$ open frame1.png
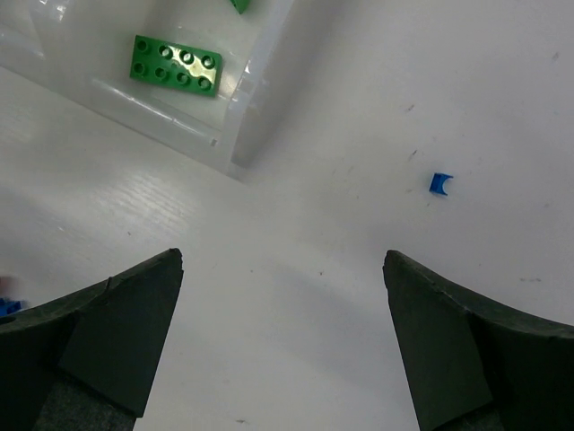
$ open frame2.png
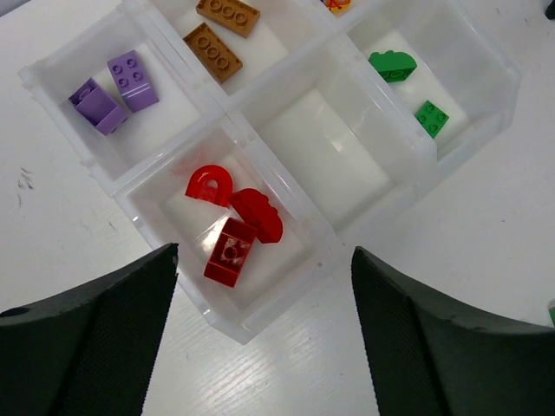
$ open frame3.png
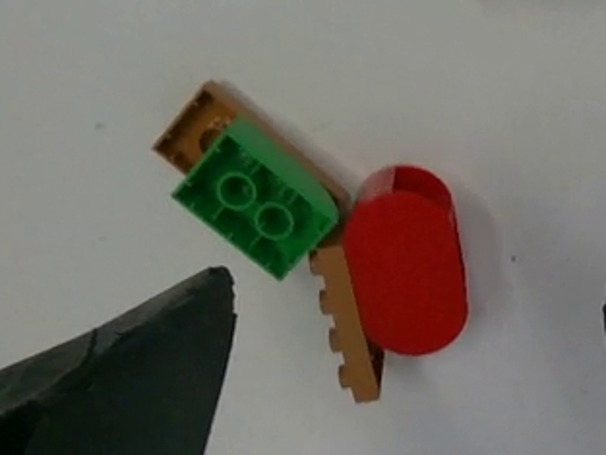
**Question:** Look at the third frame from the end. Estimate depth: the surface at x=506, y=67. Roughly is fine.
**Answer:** 27 cm.

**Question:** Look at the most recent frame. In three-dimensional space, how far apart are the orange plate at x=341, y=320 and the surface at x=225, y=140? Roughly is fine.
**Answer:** 8 cm.

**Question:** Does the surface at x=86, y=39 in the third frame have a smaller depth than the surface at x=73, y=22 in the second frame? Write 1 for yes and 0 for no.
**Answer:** 1

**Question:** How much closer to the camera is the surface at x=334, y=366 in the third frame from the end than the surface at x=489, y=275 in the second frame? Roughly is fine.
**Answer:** 6 cm.

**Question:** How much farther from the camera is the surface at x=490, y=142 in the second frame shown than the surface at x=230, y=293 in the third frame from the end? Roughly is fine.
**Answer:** 9 cm.

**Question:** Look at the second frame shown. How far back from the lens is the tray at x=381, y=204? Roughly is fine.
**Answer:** 34 cm.

